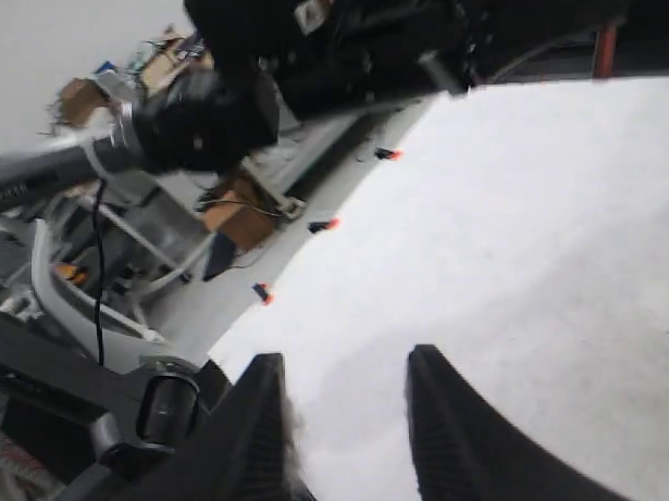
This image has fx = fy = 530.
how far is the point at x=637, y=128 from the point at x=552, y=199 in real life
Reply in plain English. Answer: The estimated distance from the point at x=637, y=128 to the point at x=552, y=199 is 13.2 cm.
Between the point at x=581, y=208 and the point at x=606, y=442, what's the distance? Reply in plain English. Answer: The straight-line distance between the point at x=581, y=208 and the point at x=606, y=442 is 28.6 cm.
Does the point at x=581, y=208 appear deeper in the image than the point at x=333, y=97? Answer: yep
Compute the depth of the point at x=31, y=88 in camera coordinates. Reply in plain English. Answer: The distance from the camera to the point at x=31, y=88 is 369.3 cm.
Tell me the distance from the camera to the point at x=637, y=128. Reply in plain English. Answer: The point at x=637, y=128 has a depth from the camera of 64.8 cm.
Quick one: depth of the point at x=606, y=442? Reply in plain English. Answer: The range from the camera to the point at x=606, y=442 is 43.2 cm.
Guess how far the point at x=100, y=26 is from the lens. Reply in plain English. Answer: The point at x=100, y=26 is at a depth of 371.4 cm.
